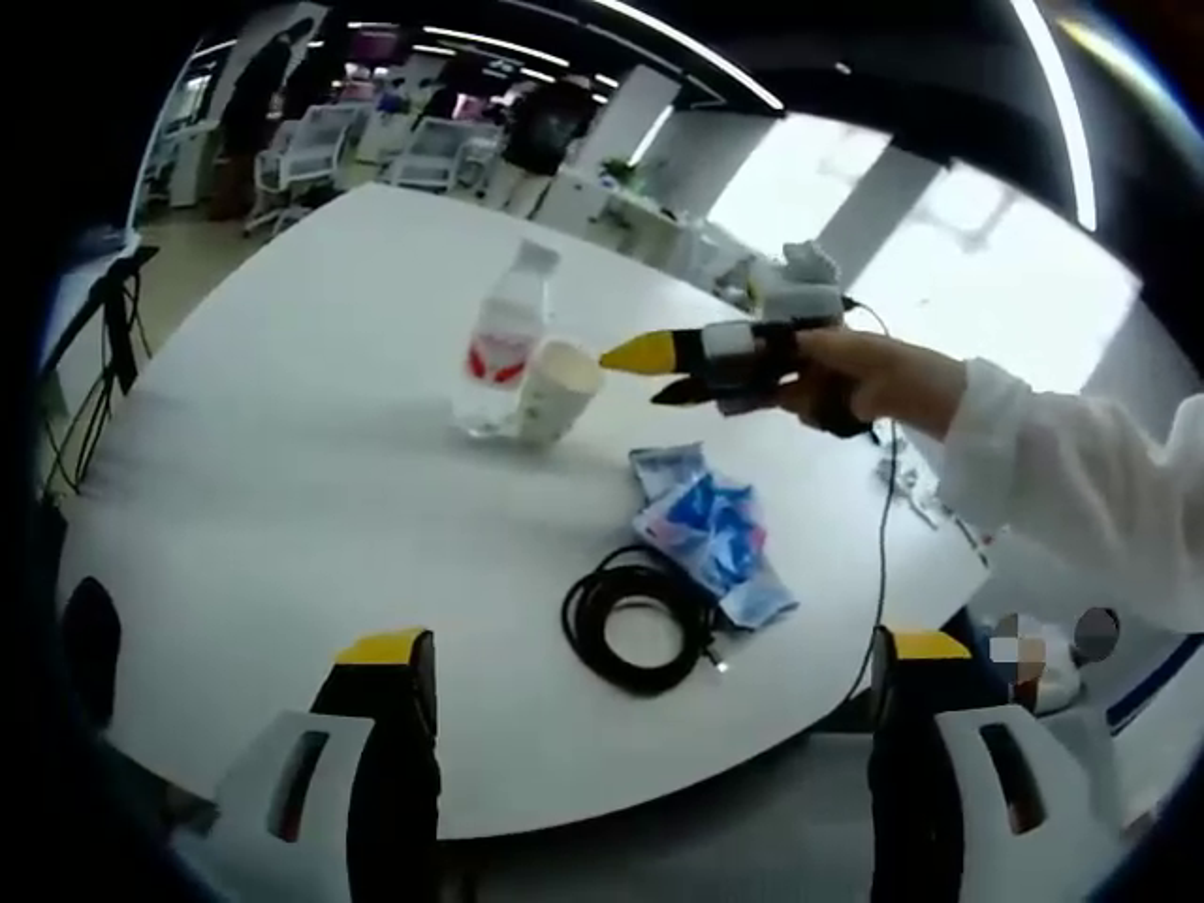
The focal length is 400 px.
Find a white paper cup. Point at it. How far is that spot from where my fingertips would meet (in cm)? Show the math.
Where the fingertips would meet: at (631, 618), depth ≈ 12.4 cm
White paper cup: at (561, 384), depth ≈ 31.6 cm
Forward = object depth - fingertip depth = 31.6 - 12.4 = 19.2 cm
Right of the fingertips ≈ -6.1 cm
Down from the fingertips ≈ -11.5 cm
Total distance = √(forward² + right² + down²) = √(19.2² + (-6.1)² + (-11.5)²) = 23.2 cm
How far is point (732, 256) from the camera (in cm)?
337.1
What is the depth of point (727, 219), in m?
3.640
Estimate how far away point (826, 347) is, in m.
0.248
